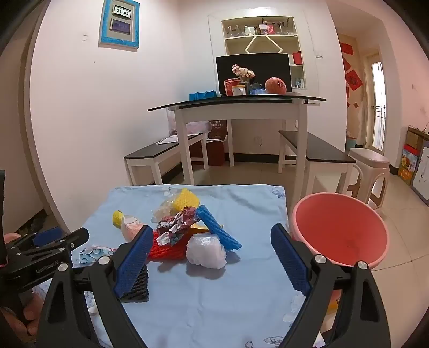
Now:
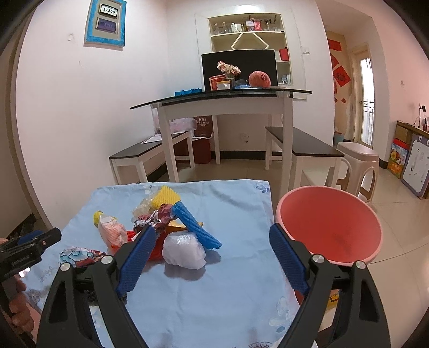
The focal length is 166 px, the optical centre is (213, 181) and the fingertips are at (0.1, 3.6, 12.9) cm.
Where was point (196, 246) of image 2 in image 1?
[218, 248]
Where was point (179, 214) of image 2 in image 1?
[203, 217]
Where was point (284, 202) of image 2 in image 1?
[298, 208]
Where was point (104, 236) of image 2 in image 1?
[127, 236]
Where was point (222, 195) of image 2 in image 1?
[240, 199]
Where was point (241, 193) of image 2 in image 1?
[258, 198]
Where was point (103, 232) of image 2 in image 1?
[127, 232]
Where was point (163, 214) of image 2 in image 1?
[187, 217]
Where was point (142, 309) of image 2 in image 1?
[164, 305]
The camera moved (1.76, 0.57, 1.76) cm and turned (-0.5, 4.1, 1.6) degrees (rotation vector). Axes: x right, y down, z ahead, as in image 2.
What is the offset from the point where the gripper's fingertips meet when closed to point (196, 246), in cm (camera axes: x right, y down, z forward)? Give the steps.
Same point in image 1: (218, 248)
Lens distortion: too large to triangulate
Depth by eye: about 20.5 cm
Right of the camera: about -2.3 cm
Down from the camera: about 8.6 cm
Offset = (right, down, depth) - fingertips = (-2.3, 8.6, 20.5) - (0.1, 3.6, 12.9) = (-2.4, 5.0, 7.6) cm
Between the fingers? no
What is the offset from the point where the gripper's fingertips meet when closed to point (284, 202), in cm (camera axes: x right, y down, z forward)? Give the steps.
Same point in image 1: (298, 208)
Lens distortion: too large to triangulate
Depth by eye: about 29.0 cm
Right of the camera: about 13.4 cm
Down from the camera: about 3.9 cm
Offset = (right, down, depth) - fingertips = (13.4, 3.9, 29.0) - (0.1, 3.6, 12.9) = (13.3, 0.3, 16.1) cm
Between the fingers? no
